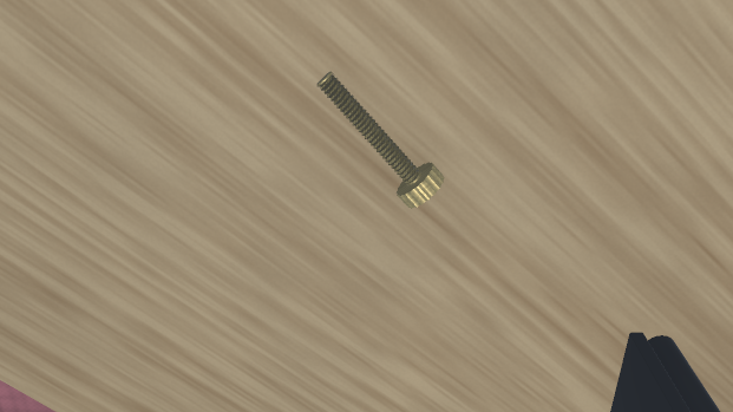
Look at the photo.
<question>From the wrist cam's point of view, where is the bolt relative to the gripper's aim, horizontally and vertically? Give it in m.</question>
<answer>0.022 to the right, then 0.005 up</answer>
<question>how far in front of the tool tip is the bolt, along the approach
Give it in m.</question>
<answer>0.071</answer>
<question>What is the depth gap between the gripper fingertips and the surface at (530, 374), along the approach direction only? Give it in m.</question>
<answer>0.077</answer>
